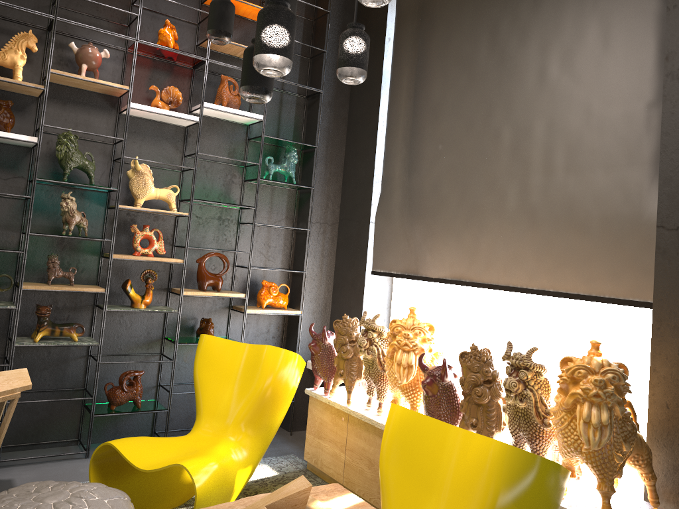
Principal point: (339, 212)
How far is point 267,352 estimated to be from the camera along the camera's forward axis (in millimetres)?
3221

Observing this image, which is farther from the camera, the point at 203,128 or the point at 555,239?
the point at 203,128

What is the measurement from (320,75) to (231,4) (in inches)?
82.9

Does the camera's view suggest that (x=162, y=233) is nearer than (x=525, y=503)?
No

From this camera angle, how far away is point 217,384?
10.9 ft

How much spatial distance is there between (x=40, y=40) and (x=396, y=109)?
8.20ft

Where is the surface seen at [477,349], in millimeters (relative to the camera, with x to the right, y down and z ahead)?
(644, 644, 2746)

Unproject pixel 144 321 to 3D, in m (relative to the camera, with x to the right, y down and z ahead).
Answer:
(-1.40, 0.78, 4.21)

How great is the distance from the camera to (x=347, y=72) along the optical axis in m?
21.6

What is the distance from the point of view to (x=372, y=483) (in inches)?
128

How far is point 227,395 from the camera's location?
3.27 metres

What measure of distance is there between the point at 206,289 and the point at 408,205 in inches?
62.5

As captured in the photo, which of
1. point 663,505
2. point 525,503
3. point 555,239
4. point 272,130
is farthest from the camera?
point 272,130

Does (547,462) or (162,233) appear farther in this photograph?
(162,233)

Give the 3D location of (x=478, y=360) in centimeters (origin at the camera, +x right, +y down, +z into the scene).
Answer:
(64, 68, 270)

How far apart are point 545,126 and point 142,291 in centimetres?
292

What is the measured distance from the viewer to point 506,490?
174 centimetres

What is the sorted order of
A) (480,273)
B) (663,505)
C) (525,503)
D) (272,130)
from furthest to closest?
(272,130)
(480,273)
(663,505)
(525,503)

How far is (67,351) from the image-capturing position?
3.92m

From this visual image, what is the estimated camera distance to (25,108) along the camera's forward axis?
3.80m

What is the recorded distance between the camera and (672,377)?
2396 millimetres

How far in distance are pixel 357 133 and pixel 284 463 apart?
8.43 ft

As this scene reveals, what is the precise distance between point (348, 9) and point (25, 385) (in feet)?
12.2
